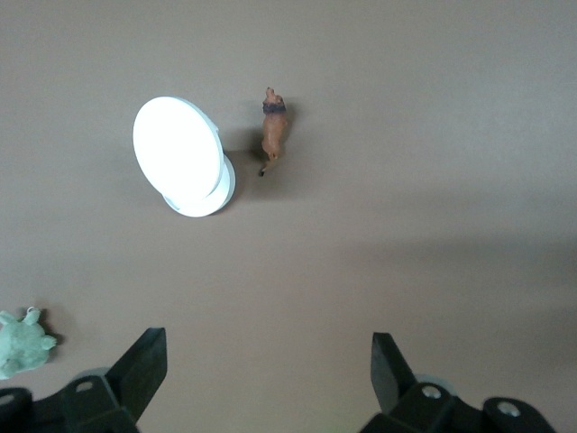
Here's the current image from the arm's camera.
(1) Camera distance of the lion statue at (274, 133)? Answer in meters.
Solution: about 0.514m
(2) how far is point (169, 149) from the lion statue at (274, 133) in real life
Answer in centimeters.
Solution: about 18.1cm
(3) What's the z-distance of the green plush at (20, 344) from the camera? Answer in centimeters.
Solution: about 61.6cm
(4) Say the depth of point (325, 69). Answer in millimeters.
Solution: about 545mm
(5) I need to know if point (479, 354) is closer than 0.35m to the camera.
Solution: no
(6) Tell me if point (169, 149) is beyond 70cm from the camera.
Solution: no
